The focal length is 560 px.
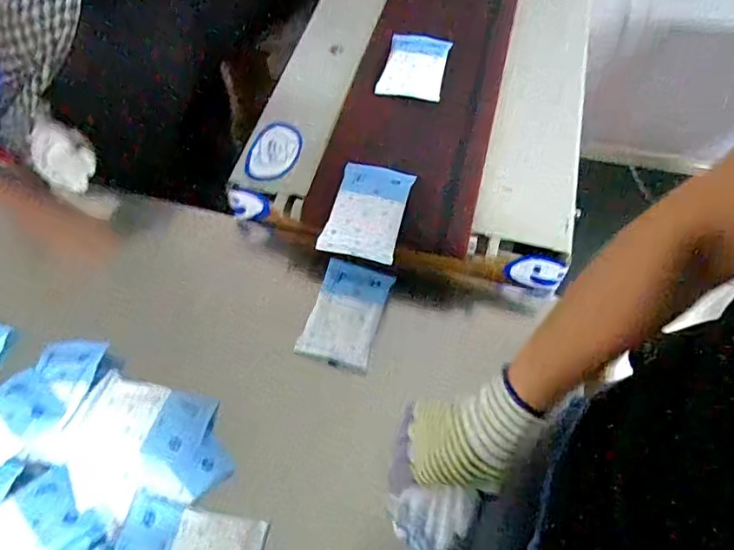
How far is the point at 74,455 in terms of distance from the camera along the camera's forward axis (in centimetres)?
59.1

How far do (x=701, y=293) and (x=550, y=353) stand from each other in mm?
117

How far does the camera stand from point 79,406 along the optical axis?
61.6cm

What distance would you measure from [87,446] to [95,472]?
31 millimetres

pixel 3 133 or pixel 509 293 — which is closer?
pixel 509 293

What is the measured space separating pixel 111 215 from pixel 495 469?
2.287ft

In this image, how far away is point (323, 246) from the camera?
0.64m

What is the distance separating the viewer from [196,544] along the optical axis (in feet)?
1.80

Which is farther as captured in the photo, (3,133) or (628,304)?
(3,133)

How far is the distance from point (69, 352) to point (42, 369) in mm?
34

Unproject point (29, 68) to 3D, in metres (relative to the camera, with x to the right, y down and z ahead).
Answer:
(-0.476, -0.291, 0.785)

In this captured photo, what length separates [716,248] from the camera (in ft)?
1.21

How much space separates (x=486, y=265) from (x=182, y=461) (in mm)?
417

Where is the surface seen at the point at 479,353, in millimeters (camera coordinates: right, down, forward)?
(141, 98, 700)

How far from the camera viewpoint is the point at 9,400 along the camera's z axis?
0.62 m

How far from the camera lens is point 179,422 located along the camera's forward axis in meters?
0.61

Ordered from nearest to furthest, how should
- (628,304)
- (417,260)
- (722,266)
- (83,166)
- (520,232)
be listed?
(722,266), (628,304), (520,232), (417,260), (83,166)

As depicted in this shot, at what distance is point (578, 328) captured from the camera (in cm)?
43.5

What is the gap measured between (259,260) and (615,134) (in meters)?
0.54

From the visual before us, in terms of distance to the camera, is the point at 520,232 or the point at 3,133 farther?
the point at 3,133

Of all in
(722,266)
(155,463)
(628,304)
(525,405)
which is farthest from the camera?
(155,463)

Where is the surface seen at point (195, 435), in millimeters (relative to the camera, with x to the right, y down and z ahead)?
(-186, 175, 609)

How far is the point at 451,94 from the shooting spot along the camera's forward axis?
0.84 meters
